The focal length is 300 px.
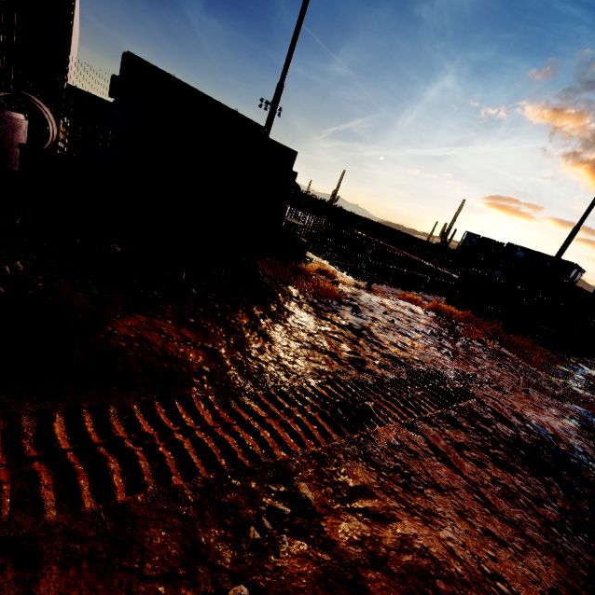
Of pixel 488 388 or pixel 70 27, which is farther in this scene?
pixel 70 27

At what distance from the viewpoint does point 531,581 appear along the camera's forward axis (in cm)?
202

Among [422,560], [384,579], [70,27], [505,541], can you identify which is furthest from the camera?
[70,27]

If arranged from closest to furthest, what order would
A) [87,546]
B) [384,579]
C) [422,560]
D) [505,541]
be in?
[87,546], [384,579], [422,560], [505,541]

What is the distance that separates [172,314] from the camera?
11.9 ft

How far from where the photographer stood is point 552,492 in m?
3.26

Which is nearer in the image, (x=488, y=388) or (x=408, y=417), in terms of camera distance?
(x=408, y=417)

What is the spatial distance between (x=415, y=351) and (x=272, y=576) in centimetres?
481

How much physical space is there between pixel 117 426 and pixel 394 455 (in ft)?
7.62

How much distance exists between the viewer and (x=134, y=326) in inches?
118

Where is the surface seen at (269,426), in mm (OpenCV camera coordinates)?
(-229, 1071, 2465)

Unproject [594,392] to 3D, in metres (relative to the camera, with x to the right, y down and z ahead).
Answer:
(8.27, 2.65, 8.31)

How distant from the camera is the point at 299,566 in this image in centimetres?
158

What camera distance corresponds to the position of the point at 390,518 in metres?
1.99

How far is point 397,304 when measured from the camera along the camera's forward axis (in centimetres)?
895

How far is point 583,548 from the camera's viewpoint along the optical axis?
2664 millimetres

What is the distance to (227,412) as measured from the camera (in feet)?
8.06

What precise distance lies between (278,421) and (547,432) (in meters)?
4.39

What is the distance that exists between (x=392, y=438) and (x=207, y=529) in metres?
1.90

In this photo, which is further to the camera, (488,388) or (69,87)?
(69,87)

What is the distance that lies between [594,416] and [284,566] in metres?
7.78

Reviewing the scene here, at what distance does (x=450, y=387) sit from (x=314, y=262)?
6.50 m

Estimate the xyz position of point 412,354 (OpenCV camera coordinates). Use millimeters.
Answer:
(2085, 1048, 5410)
